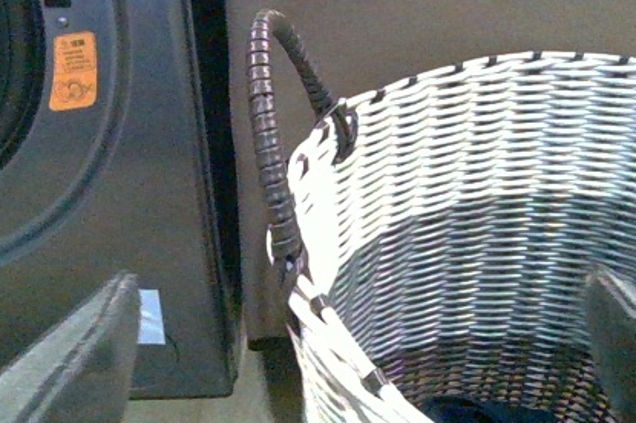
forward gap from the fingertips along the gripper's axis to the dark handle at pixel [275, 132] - 12cm
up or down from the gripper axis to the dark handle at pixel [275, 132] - Down
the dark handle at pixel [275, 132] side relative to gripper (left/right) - Left
